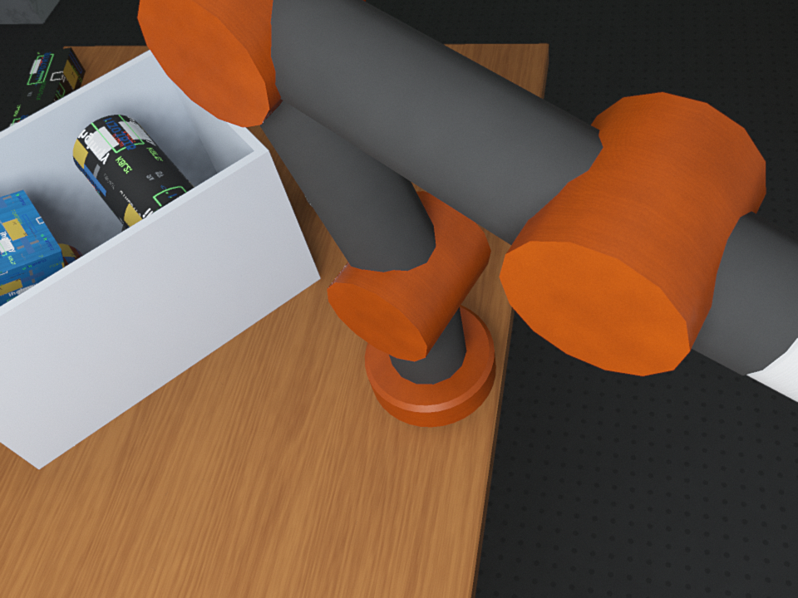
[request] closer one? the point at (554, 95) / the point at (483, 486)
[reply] the point at (483, 486)
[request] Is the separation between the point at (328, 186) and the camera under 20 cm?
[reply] no
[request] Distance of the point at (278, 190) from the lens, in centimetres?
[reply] roughly 62.6 cm
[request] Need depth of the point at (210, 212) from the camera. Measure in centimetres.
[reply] roughly 59.6 cm
